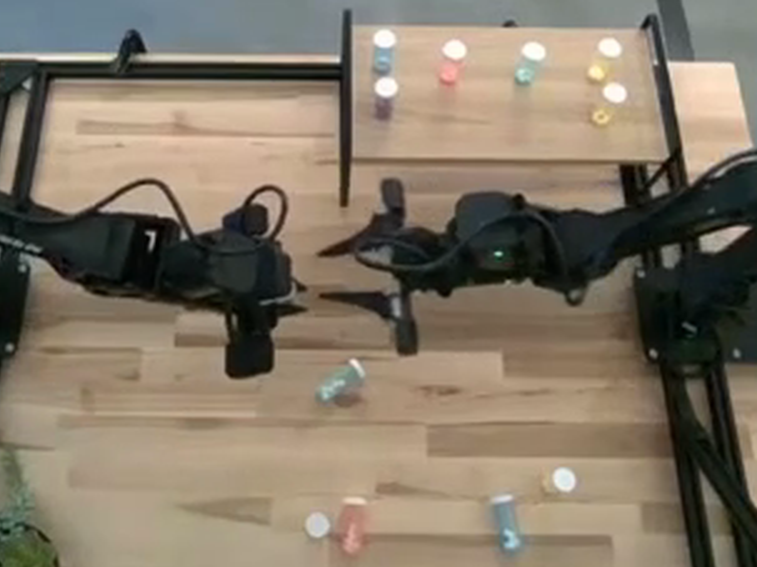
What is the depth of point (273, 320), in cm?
86.2
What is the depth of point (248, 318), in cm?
86.3
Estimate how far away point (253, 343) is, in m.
0.83
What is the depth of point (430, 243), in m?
0.79
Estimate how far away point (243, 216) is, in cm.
88.7
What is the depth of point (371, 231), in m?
0.83
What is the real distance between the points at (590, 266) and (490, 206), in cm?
12.2
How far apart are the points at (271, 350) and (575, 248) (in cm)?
32.6
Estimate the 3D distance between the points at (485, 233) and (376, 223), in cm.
13.8
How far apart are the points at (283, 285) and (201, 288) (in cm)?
9.5
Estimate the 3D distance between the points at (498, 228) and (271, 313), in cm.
27.4
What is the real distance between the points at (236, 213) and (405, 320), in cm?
23.3
